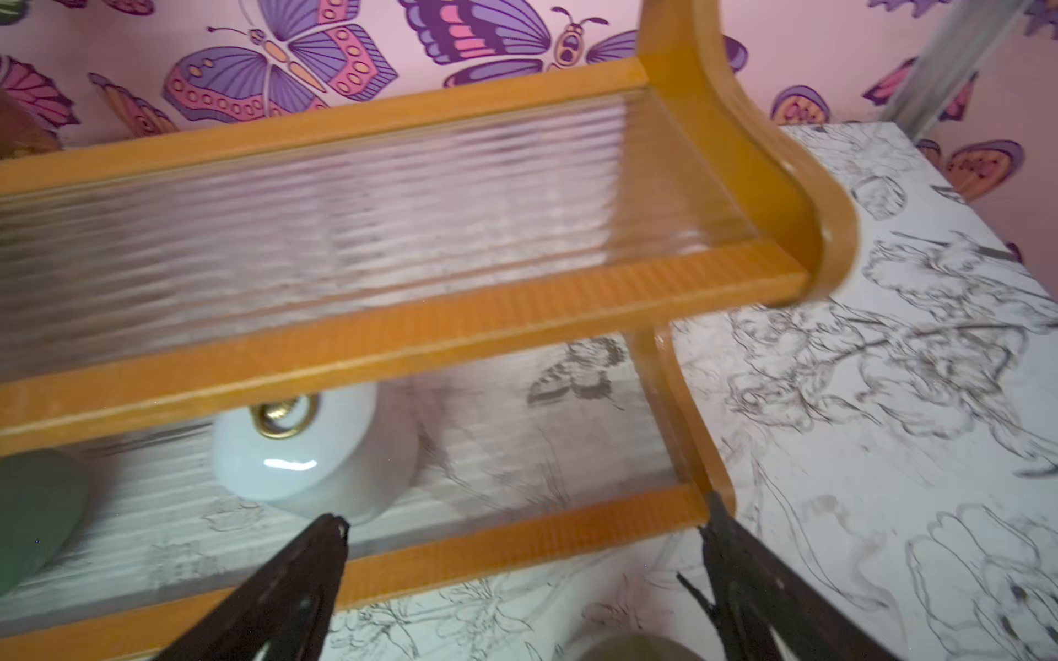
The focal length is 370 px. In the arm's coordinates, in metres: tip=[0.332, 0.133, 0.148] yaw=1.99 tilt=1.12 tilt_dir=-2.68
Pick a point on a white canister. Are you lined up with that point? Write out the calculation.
White canister: at (339, 466)
Where the gripper would land if lowered straight down: (543, 586)
Error right in the picture ≈ -0.082 m
Error up in the picture ≈ 0.033 m
Picture right, in the arm's axes = (cos(yaw), sin(yaw)) = (cos(1.99), sin(1.99)) = (-0.407, 0.913)
Picture up, in the arm's axes = (-sin(yaw), cos(yaw)) = (-0.913, -0.407)
Move = error right × picture right + error up × picture up = -0.082 × (-0.407, 0.913) + 0.033 × (-0.913, -0.407) = (0.003, -0.088) m
New position = tip + move = (0.332, 0.133) + (0.003, -0.088) = (0.335, 0.045) m
Distance to move = √(0.003² + (-0.088)²) = 0.088 m
Lined up (within 0.02 m)? 0.088 ≥ 0.02, so no
